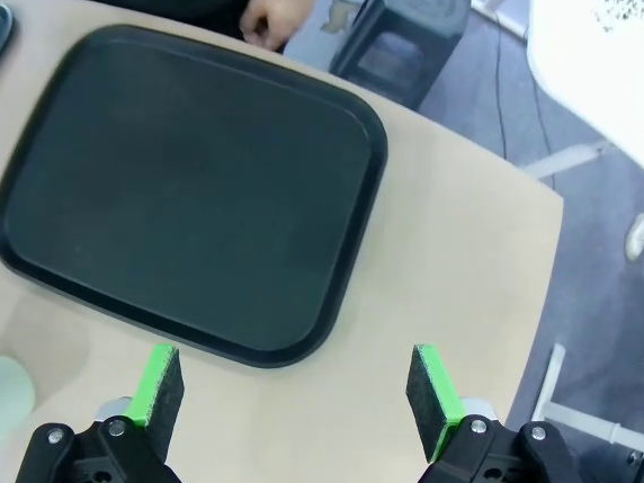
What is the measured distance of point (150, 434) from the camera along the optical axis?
0.091 metres

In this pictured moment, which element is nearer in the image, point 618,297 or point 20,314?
point 20,314

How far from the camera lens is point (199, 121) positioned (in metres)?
0.354

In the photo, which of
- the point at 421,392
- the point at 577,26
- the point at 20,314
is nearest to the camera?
the point at 421,392

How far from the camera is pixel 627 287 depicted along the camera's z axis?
1.411 m

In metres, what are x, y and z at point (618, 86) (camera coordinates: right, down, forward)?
(0.474, -0.253, 0.492)

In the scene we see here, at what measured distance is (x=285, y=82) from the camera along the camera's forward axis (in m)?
0.371

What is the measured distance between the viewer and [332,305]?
0.348 metres

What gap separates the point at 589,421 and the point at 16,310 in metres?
1.461

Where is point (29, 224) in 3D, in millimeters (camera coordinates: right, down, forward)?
(-274, -19, 313)

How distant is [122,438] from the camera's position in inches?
3.16

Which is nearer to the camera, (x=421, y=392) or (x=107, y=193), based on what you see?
(x=421, y=392)

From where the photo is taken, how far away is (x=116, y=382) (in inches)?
12.53

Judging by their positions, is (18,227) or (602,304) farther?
(602,304)

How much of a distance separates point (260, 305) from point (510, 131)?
4.455 ft

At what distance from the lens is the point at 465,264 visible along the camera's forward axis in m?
0.388

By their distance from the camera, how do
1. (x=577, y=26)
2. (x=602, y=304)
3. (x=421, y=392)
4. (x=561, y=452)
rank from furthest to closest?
(x=602, y=304), (x=577, y=26), (x=421, y=392), (x=561, y=452)

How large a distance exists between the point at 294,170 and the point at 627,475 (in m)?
2.214

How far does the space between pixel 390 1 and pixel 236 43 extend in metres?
0.709

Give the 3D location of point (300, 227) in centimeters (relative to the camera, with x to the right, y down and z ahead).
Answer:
(-1.9, -1.2, 35.9)

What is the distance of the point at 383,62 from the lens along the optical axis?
1.167m

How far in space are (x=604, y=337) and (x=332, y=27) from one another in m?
1.604

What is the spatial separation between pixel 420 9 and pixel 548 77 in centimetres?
58.6
